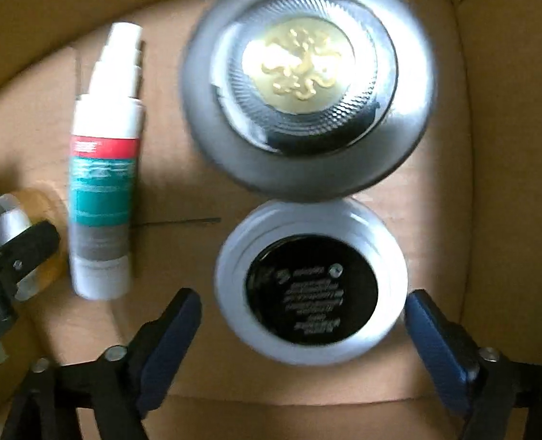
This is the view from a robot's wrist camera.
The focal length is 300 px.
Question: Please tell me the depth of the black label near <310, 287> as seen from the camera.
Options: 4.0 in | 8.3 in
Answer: 4.0 in

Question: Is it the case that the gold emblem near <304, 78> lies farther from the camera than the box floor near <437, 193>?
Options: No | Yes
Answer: No

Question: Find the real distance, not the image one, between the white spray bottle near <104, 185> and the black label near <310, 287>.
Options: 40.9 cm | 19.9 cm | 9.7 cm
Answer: 9.7 cm

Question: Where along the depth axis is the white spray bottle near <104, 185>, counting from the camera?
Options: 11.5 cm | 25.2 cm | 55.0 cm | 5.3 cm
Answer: 11.5 cm

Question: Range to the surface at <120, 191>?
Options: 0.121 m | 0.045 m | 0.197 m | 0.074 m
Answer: 0.121 m

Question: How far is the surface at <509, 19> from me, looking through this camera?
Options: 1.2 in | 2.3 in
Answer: 2.3 in

